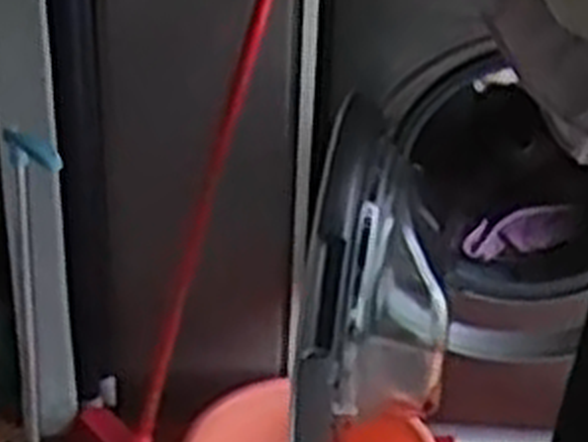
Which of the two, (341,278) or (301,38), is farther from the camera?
(301,38)

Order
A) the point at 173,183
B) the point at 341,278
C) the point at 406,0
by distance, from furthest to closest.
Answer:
the point at 173,183 → the point at 406,0 → the point at 341,278

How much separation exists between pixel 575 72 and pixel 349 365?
73.7 centimetres

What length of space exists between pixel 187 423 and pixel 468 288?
1.640ft

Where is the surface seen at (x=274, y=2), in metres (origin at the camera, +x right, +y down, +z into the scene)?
(-0.029, -0.301, 1.741)

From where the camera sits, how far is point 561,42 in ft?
2.57

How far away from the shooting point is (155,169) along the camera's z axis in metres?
2.00

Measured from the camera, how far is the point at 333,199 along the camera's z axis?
1.43m

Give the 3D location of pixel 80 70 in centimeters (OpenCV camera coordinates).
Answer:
(-34.6, -24.4, 200.2)

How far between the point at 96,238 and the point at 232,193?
32.8 centimetres

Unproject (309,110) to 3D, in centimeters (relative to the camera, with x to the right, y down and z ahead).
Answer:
(2.2, -16.0, 182.1)

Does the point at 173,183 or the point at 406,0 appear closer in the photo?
the point at 406,0

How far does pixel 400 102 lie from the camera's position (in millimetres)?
1791

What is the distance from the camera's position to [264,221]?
1900 mm

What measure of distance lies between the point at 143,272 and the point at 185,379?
20.9cm

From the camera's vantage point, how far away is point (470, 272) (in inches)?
80.10

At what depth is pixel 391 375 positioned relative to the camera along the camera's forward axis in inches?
61.05

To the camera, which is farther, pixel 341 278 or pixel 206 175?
pixel 206 175

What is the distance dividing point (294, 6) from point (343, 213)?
1.446 feet

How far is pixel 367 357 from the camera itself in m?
1.55

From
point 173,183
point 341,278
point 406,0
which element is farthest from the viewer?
point 173,183

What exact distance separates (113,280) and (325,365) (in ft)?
2.31

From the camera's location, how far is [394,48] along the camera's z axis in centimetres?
174.5
